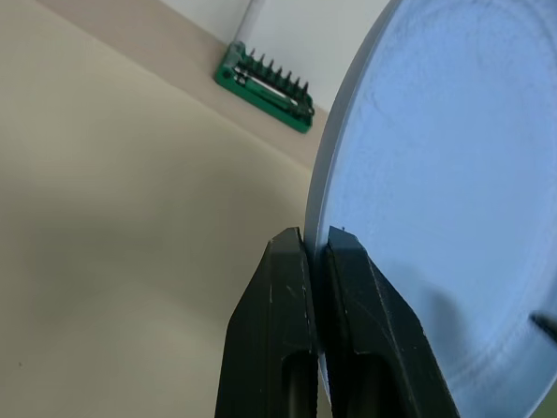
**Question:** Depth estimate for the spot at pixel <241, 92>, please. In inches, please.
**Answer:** approximately 19.2 inches

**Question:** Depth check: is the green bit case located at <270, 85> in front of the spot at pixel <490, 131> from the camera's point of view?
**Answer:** no

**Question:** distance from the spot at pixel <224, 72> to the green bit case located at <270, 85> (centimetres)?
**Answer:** approximately 7.0 centimetres

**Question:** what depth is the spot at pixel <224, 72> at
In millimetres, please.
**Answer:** approximately 483 millimetres

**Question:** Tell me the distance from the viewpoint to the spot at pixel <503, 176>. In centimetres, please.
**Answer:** approximately 16.1 centimetres

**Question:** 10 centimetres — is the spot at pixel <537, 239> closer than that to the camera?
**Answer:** no

